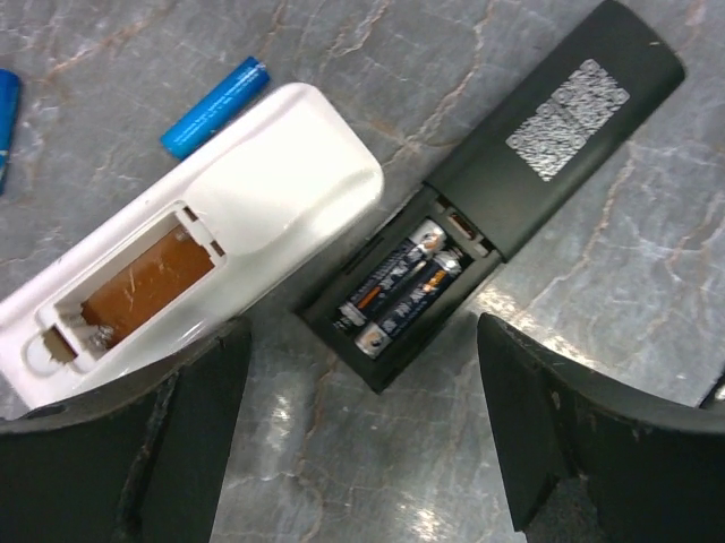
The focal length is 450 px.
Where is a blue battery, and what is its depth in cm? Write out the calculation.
Position in the image: (247, 79)
Endpoints: (169, 151), (264, 66)
Apparent span = √((264 − 169)² + (151 − 66)²) = 127 px
True span ≈ 4.3 cm
Distance from the camera = focal length × true span / apparent span = 450 × 4.3 / 127 = 15.2 cm
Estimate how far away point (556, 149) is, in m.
0.14
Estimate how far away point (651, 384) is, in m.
0.15
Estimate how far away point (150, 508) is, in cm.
8.2
